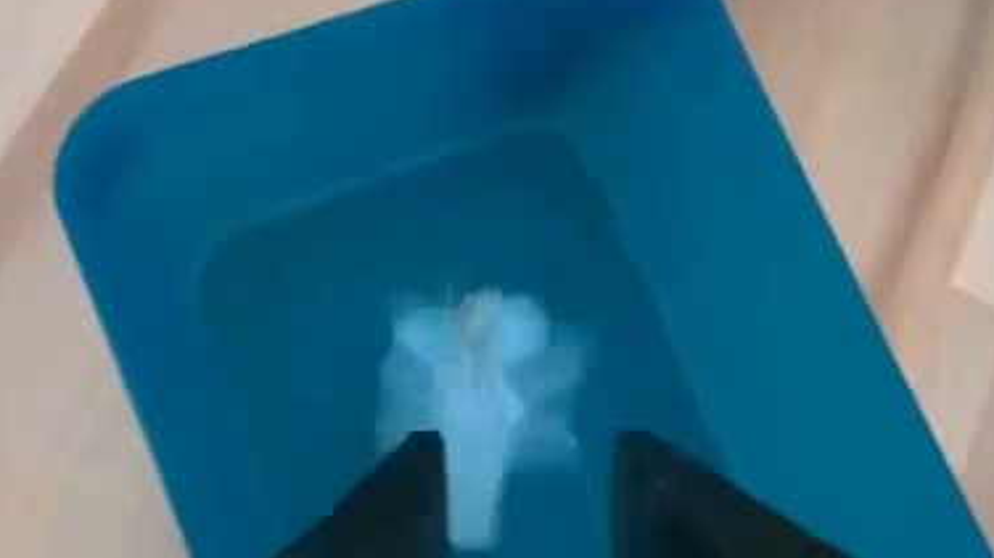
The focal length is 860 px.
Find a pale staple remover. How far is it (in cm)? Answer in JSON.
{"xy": [474, 390], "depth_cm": 20.8}
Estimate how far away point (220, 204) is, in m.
0.19
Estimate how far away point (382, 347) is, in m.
0.21
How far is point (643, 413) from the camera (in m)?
0.21
